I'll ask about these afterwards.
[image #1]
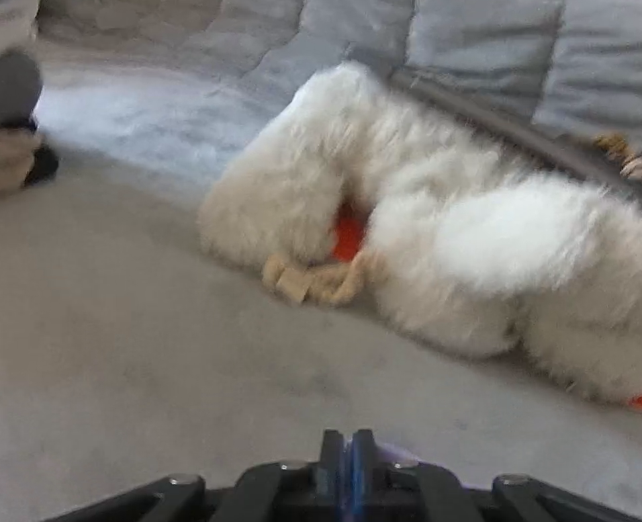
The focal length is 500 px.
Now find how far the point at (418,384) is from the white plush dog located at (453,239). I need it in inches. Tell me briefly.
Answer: Estimated: 2.6 inches.
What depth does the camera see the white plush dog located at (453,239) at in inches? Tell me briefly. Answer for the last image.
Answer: About 8.5 inches from the camera.
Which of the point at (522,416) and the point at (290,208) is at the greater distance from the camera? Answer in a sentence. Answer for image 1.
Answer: The point at (290,208) is further away.
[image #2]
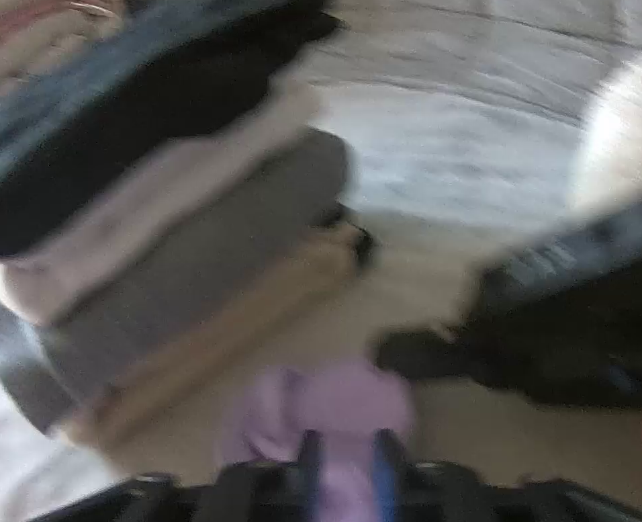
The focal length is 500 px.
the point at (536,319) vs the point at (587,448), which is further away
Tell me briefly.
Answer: The point at (587,448), by depth.
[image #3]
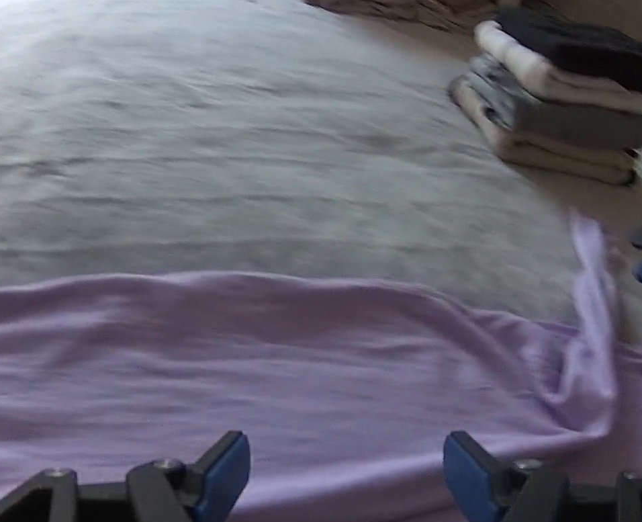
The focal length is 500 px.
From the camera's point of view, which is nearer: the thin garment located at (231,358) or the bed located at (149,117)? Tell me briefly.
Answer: Going with the thin garment.
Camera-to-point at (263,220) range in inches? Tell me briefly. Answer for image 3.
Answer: 12.8 inches, roughly.
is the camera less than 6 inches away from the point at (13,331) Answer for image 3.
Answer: no
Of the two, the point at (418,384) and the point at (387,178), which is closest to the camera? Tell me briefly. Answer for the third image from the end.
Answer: The point at (418,384), I think.
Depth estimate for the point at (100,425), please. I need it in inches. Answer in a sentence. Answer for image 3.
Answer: It's about 7.4 inches away.
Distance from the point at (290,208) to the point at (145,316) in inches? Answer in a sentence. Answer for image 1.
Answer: They're about 3.6 inches apart.
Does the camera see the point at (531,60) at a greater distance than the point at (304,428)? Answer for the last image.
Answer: yes
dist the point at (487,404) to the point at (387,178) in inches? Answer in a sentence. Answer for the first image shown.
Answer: I'd say 5.4 inches.
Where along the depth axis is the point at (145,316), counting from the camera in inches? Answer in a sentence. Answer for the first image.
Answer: I'd estimate 8.3 inches.
